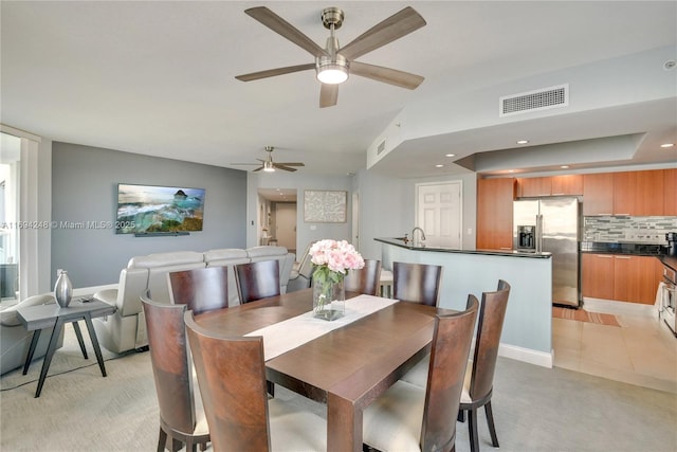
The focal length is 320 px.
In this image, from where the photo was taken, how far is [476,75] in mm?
2576

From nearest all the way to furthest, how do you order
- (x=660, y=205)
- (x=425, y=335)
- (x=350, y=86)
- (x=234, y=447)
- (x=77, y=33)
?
(x=234, y=447) < (x=425, y=335) < (x=77, y=33) < (x=350, y=86) < (x=660, y=205)

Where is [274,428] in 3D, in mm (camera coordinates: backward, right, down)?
(-1285, -258, 815)

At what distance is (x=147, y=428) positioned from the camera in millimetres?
1941

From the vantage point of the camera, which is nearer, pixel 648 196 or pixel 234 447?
pixel 234 447

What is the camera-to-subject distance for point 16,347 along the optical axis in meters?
2.54

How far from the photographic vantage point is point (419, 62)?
2400 mm

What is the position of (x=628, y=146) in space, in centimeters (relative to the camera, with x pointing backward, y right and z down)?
(-395, 360, -98)

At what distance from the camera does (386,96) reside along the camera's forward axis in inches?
120

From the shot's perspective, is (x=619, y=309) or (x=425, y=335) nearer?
(x=425, y=335)

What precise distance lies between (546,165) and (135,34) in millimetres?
4983

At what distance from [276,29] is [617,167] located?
206 inches

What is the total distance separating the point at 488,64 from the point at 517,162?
9.61ft

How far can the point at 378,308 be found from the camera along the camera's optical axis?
2.07 metres

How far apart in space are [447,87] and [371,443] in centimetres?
272

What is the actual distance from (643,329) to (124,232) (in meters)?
7.74

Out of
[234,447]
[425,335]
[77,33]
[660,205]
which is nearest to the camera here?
[234,447]

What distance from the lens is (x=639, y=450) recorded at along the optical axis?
5.87 feet

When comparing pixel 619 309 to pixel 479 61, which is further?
pixel 619 309

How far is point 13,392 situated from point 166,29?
275 centimetres

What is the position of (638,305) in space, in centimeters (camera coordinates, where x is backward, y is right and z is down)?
(-432, 407, 108)

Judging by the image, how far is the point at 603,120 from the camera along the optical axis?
8.39ft

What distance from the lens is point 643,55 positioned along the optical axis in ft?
7.14
